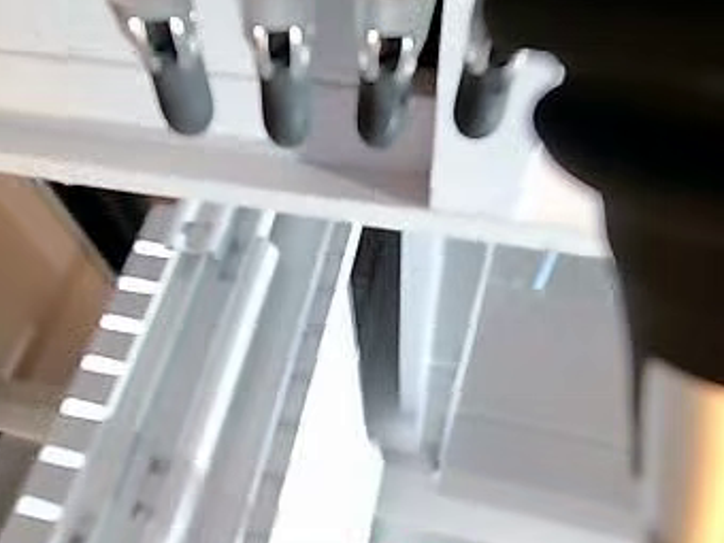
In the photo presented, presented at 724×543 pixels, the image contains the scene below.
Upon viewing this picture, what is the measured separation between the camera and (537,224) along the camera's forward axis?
0.33m

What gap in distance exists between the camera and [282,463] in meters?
0.38

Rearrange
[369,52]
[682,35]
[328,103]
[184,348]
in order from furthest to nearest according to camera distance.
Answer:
[184,348], [328,103], [369,52], [682,35]

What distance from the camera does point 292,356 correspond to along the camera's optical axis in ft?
1.37

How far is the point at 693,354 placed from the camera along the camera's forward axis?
0.220 feet

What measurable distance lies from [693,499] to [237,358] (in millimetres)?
364

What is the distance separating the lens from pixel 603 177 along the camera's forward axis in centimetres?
6.5

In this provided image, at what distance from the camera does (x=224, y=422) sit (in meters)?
0.40

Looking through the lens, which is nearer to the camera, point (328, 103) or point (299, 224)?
point (328, 103)

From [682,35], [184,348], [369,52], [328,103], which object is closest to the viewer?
[682,35]

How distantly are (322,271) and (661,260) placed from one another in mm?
394

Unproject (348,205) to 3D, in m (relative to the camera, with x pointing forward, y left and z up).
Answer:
(0.352, 0.008, 0.034)

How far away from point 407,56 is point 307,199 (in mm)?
196

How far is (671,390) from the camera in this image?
7.2 cm

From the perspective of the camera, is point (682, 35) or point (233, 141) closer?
point (682, 35)

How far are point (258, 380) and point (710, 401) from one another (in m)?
0.36

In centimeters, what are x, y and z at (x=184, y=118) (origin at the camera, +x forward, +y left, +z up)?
(16.4, 4.3, 3.7)

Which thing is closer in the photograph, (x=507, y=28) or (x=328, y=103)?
(x=507, y=28)

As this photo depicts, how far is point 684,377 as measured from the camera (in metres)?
0.07

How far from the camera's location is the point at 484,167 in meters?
0.31

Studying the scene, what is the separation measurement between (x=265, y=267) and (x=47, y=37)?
186 millimetres

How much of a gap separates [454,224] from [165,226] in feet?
0.85

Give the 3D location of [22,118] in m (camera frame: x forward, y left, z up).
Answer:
(0.403, 0.202, 0.090)
